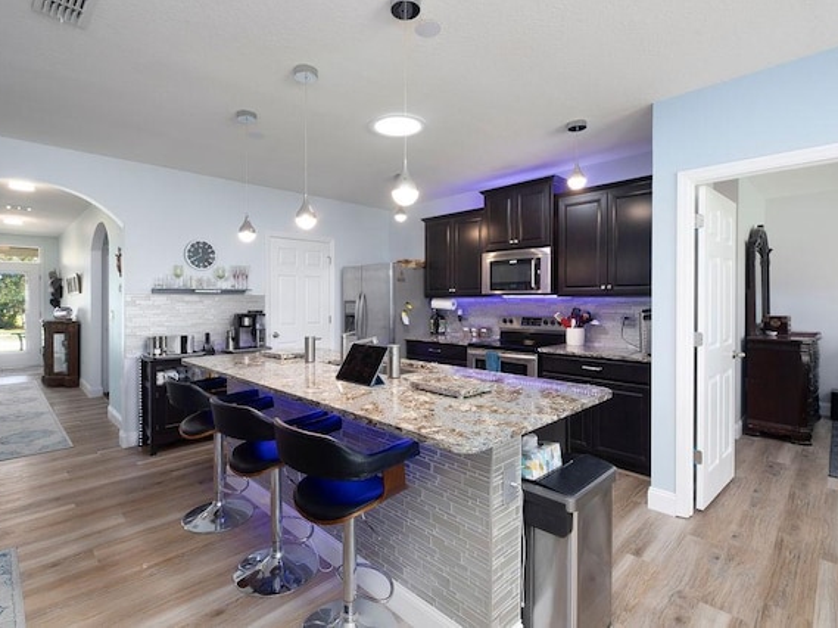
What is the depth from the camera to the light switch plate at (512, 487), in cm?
168.0
